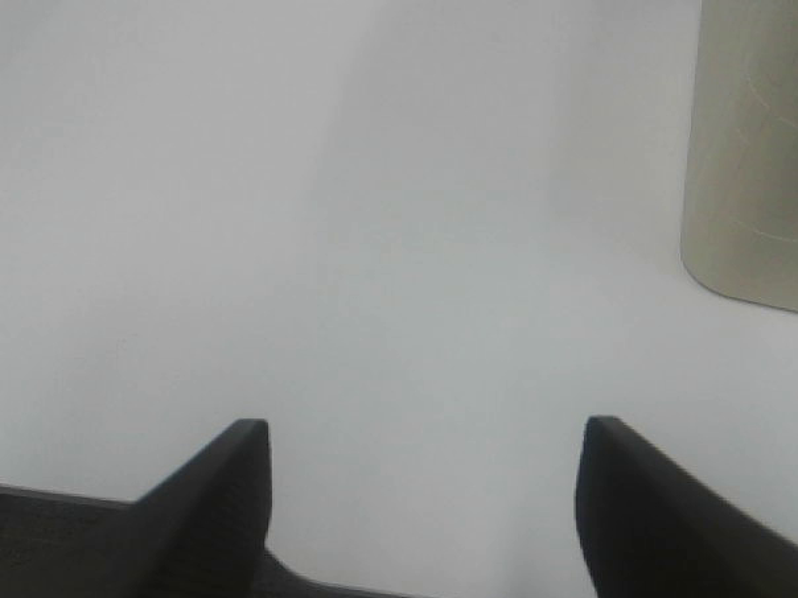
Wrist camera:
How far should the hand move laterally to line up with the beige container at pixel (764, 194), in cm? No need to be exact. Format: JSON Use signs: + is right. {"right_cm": 16}
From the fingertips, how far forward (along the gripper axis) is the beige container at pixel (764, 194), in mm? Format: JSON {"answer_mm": 203}
